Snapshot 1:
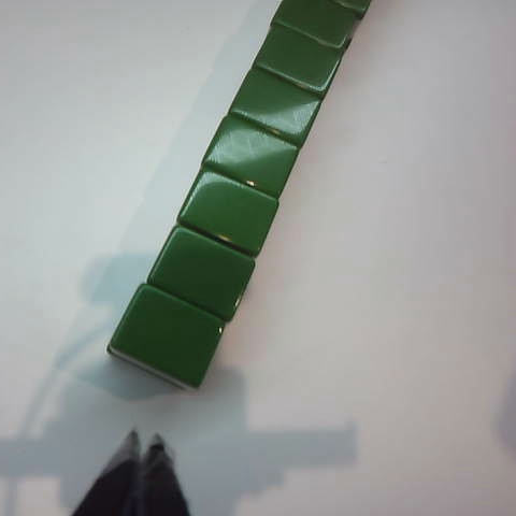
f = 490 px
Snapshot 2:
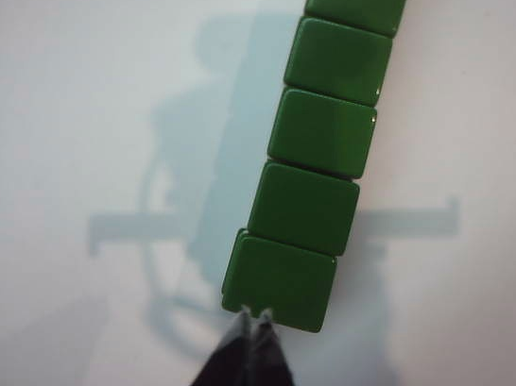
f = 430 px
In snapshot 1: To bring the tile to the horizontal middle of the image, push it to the right.
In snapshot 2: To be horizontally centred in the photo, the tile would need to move left.
